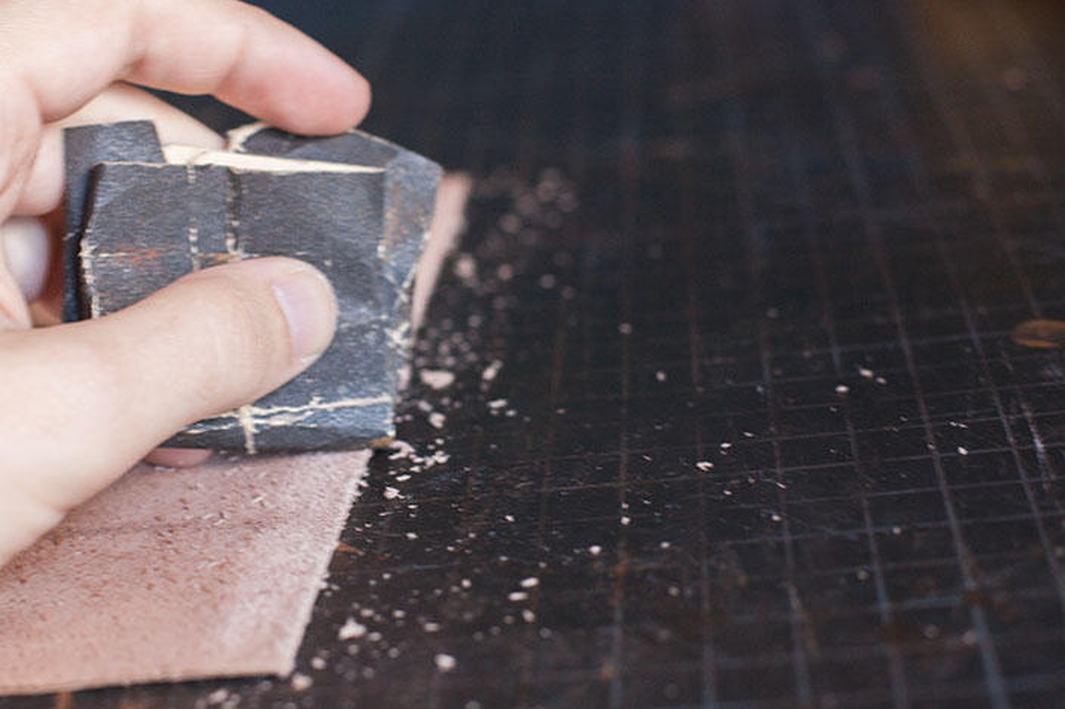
the sanding block at 260,218 / pixel 472,362 distance	5 cm.
closer one (pixel 979,591, pixel 319,191)	Pixel 979,591.
nearest to cam (pixel 717,496|pixel 472,362)	Pixel 717,496.
Euclidean pixel 979,591–pixel 717,496	4 cm.
camera range to the sanding block at 260,218	33 cm.
